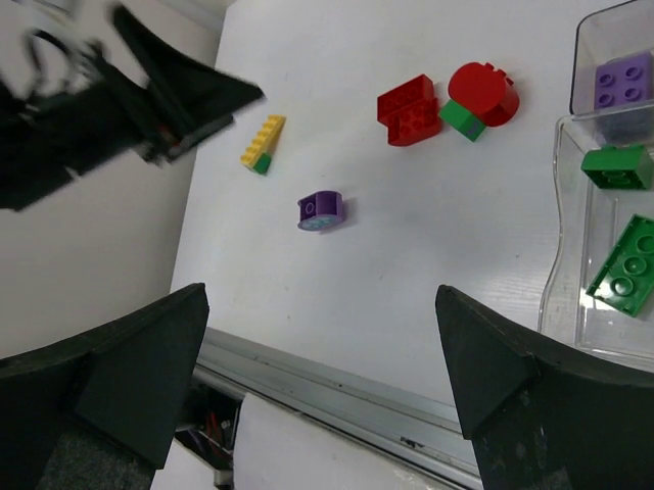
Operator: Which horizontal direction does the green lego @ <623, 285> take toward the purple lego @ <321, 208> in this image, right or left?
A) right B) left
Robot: B
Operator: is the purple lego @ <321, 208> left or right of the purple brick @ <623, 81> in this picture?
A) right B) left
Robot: B
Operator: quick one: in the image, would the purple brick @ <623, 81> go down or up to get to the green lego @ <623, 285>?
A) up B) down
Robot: B
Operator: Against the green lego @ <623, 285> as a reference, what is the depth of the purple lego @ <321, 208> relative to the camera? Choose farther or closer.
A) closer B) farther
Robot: B
